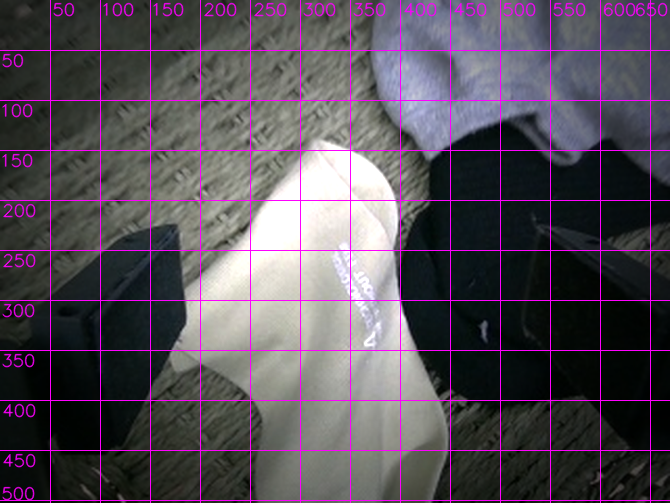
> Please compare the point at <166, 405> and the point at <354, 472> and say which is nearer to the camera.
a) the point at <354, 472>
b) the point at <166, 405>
a
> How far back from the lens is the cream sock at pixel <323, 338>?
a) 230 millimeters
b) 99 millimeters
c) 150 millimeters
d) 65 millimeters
c
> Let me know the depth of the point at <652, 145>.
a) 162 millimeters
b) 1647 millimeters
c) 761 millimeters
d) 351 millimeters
a
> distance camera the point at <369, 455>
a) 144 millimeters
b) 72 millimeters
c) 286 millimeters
a
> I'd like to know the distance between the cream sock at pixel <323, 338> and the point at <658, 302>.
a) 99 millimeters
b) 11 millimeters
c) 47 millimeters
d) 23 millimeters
a
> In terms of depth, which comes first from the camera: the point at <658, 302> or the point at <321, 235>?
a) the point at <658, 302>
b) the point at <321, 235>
a
